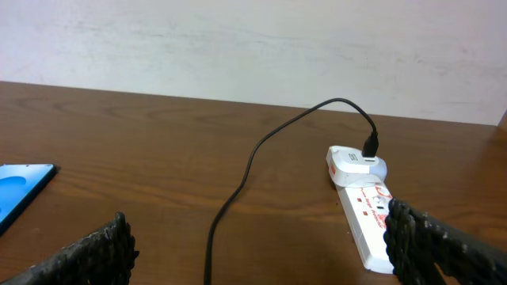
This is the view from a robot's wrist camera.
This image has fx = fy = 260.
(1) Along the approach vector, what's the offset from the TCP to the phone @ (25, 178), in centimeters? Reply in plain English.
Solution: The axial distance from the jaws to the phone @ (25, 178) is 20.9cm.
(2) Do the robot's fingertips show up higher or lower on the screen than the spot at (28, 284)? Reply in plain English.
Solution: The robot's fingertips are higher in the photo.
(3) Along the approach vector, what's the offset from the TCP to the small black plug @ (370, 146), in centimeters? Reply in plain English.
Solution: The axial distance from the jaws to the small black plug @ (370, 146) is 23.2cm.
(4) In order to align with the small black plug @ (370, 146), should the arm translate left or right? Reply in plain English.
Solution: To center on the small black plug @ (370, 146), the arm must translate right.
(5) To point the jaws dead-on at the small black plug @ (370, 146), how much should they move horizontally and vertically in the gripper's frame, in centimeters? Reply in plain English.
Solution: The sideways and vertical offset from the gripper's axis to the small black plug @ (370, 146) is 15.5cm to the right and 7.5cm down.
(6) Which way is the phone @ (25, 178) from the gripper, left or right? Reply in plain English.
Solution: The phone @ (25, 178) is positioned to the gripper's left.
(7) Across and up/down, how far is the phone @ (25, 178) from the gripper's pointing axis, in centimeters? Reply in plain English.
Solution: The sideways and vertical offset from the gripper's axis to the phone @ (25, 178) is 29.7cm to the left and 11.2cm down.
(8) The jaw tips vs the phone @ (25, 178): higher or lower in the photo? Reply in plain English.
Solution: The jaw tips are lower in the photo.
